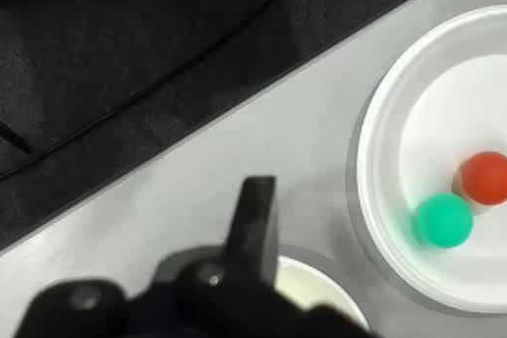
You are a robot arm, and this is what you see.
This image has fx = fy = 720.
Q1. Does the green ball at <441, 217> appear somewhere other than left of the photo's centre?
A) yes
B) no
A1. A) yes

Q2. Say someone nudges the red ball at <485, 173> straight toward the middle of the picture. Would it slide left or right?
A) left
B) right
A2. A) left

